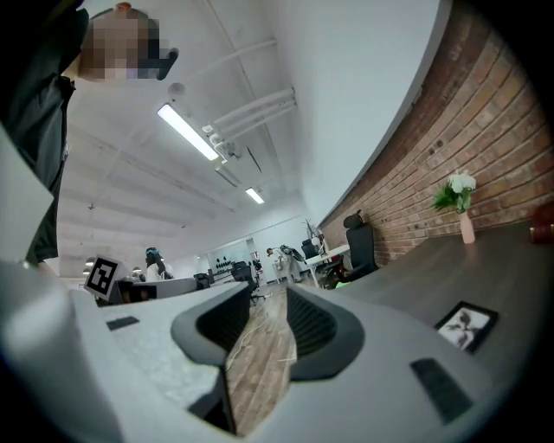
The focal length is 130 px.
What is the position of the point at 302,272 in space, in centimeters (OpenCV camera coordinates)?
(114.9, 185.0, 442.4)

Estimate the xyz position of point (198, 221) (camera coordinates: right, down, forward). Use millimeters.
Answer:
(-2991, 33, 5106)

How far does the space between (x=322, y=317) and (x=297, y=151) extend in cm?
306.7

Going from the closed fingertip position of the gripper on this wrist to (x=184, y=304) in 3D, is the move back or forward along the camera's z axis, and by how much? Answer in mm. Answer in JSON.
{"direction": "back", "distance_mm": 49}

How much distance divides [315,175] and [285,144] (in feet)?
3.441

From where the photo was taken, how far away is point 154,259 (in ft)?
4.508

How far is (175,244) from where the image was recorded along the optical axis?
4.861m

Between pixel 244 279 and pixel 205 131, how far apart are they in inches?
125.77

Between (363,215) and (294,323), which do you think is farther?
(363,215)

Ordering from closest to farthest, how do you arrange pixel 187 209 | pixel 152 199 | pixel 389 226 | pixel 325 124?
pixel 389 226 → pixel 325 124 → pixel 152 199 → pixel 187 209

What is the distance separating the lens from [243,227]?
4.896m

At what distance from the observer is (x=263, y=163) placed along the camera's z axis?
3084mm

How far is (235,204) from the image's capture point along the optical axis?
5.013 metres

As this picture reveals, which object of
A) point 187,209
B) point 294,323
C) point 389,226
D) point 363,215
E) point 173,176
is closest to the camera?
point 294,323

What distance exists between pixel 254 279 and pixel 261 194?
8.931 feet

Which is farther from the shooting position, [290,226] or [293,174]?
[290,226]

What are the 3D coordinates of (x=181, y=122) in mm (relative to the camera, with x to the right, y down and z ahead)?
(-1119, -1246, 1230)

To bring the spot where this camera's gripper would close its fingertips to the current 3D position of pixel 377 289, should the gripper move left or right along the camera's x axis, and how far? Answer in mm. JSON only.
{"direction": "right", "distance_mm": 467}

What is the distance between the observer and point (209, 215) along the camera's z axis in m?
5.187

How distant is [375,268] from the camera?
1057 millimetres

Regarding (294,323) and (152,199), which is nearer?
(294,323)

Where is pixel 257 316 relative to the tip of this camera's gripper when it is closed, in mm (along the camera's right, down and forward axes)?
(-245, 1847, 2174)

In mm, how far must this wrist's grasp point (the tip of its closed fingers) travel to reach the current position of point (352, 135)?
1197

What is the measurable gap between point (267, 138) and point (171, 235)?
5507mm

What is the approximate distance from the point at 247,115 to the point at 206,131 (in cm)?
59.1

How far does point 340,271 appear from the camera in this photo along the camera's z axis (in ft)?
5.180

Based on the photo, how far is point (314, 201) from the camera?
10.251ft
